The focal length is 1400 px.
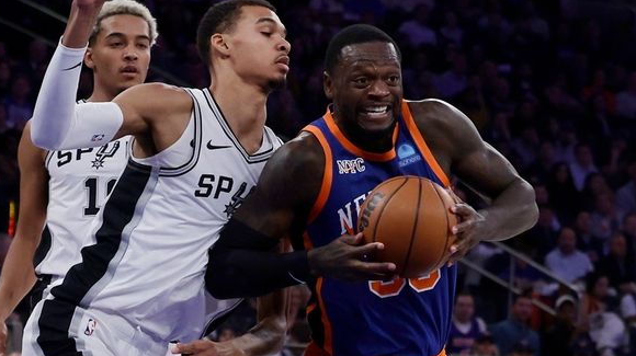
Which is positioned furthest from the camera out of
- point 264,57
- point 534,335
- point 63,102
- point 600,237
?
point 600,237

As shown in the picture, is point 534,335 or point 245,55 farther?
point 534,335

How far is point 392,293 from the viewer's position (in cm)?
472

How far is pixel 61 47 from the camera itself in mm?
4268

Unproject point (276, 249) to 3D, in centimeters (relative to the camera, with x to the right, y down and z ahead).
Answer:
(-15, 25, 499)

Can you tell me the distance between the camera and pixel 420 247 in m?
4.38

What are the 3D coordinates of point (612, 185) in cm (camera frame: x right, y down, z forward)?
(341, 9, 1634)

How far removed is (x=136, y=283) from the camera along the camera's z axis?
478cm

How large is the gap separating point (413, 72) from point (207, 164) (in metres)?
11.8

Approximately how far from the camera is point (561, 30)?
1883 centimetres

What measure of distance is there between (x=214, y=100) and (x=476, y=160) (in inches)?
37.3

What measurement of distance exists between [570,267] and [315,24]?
14.0ft

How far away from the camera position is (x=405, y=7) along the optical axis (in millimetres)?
17751

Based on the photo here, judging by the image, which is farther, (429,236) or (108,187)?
(108,187)

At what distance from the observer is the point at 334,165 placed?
4.71 meters

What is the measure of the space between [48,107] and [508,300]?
31.7ft

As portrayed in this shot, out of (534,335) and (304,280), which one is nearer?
(304,280)

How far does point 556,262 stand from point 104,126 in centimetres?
1053

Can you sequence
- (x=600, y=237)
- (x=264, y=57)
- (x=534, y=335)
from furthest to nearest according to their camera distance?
(x=600, y=237)
(x=534, y=335)
(x=264, y=57)

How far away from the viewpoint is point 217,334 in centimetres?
1106

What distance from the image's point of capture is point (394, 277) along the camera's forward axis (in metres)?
4.49

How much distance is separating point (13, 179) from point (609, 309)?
5.94 metres

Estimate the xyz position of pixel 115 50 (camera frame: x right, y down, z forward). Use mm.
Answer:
(-826, -520, 5730)
